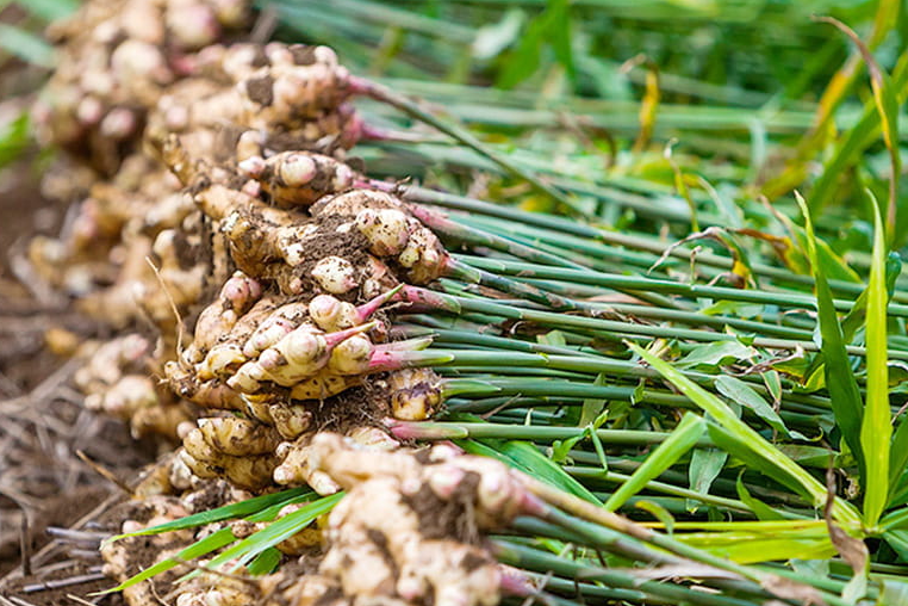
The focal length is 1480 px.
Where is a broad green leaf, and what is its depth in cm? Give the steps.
Position in the image: (877, 384)
Edge pixels: (875, 201), (875, 525)
Size in the image = 525 - 201 = 324 px
Physical size: about 19.0 cm
Distance from the camera = focal length * physical size / size in the image = 1480 * 19.0 / 324 = 86.8 cm
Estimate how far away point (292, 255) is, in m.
0.922
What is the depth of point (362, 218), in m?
0.922
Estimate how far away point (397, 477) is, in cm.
80.8
